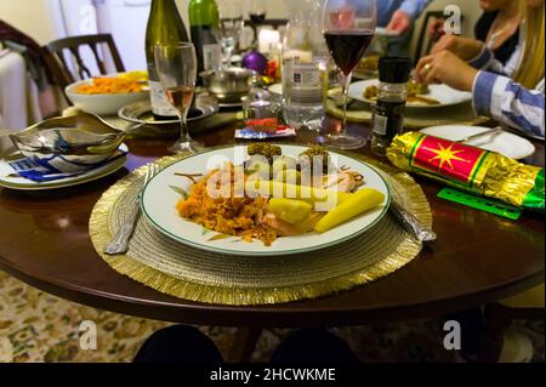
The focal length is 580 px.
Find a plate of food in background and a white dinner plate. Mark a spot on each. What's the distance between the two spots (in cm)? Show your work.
Plate of food in background: pixel (414, 95), depth ≈ 112.8 cm
White dinner plate: pixel (233, 245), depth ≈ 61.2 cm
Offset in the image plane ≈ 39.8 cm
Depth offset = 112.8 − 61.2 = 51.6 cm
Distance = √(offset in the image plane² + depth offset²) = √(39.8² + 51.6²) = 65.2 cm
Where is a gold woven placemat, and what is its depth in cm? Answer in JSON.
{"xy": [255, 271], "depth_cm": 62.3}
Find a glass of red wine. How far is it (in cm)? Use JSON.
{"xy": [178, 85], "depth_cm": 91.5}
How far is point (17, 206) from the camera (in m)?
0.746
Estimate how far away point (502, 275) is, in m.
0.602
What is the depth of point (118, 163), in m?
0.834
